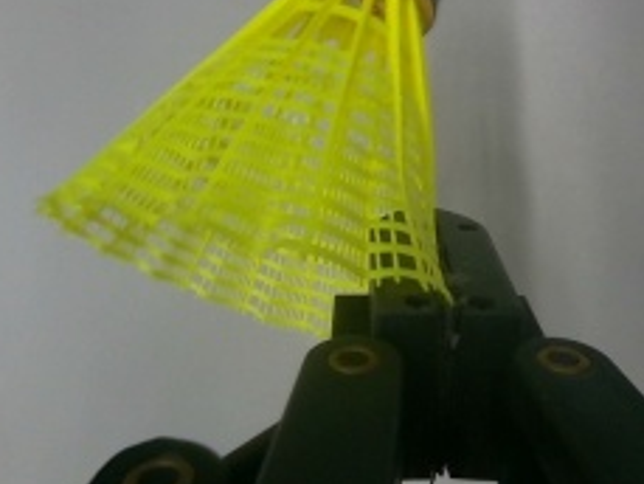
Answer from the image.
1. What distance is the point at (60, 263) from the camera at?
About 19.8 cm.
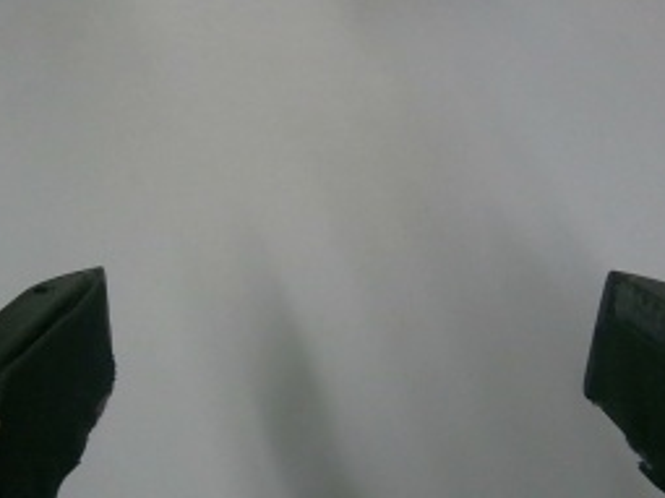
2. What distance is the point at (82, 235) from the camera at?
About 20.2 cm.
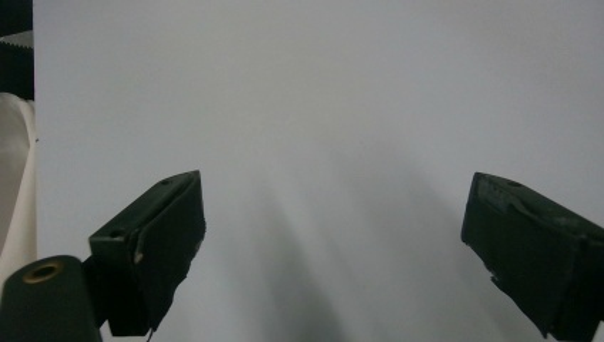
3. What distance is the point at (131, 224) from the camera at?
About 6.6 cm.
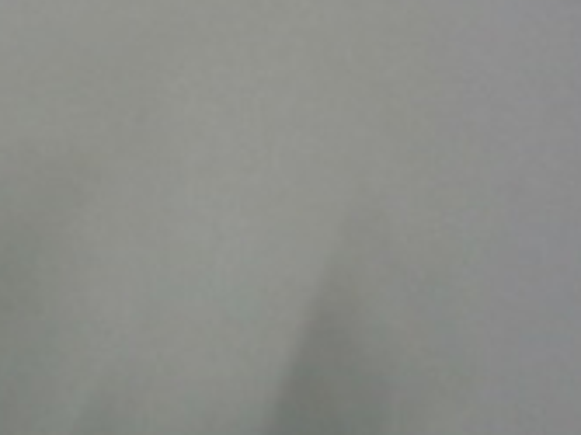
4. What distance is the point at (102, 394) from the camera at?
About 14.3 cm.
